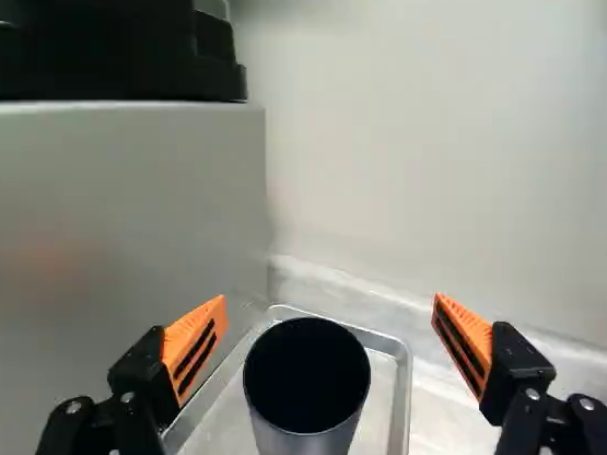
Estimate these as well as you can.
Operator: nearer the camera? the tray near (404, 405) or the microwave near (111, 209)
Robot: the microwave
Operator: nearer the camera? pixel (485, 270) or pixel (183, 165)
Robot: pixel (183, 165)
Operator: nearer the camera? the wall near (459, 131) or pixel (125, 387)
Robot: pixel (125, 387)
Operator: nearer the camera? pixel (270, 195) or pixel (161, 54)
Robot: pixel (161, 54)
